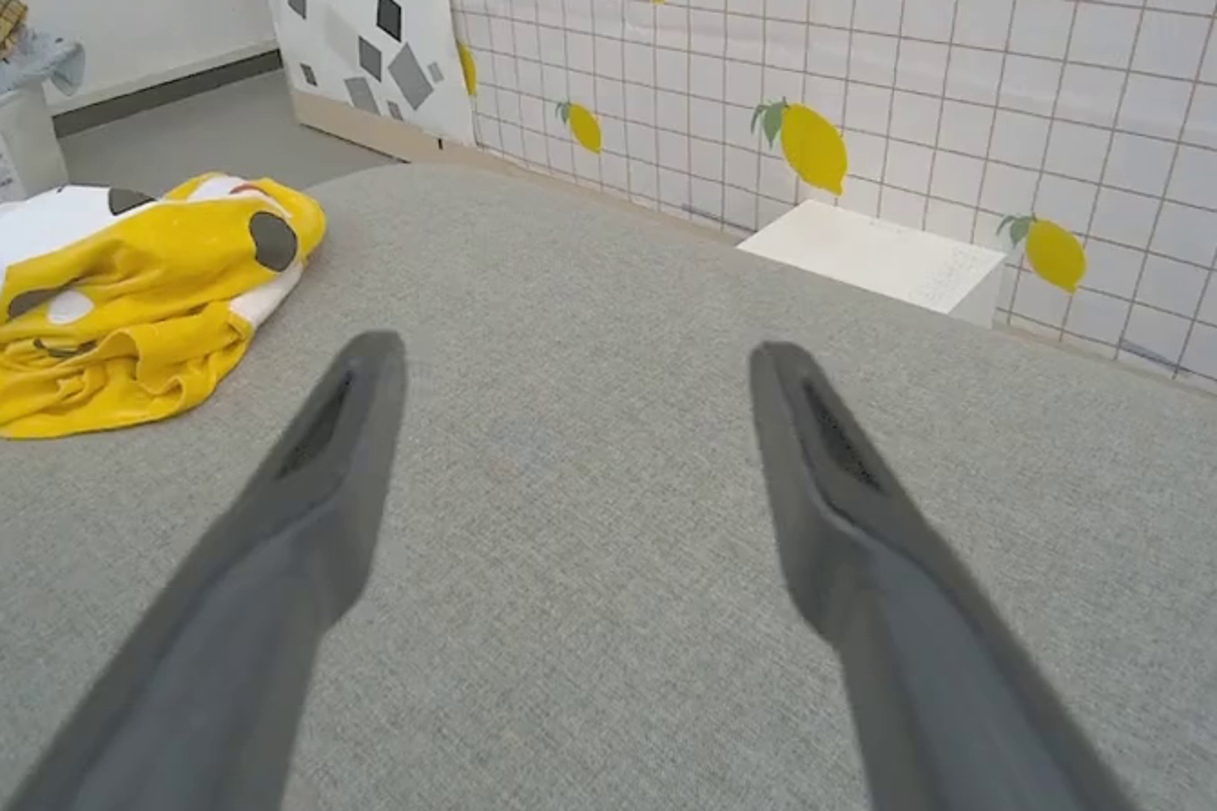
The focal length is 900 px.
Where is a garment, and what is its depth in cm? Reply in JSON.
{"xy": [102, 289], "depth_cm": 38.9}
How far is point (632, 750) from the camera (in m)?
0.228
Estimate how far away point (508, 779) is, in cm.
22.5
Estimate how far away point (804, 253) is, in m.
0.903
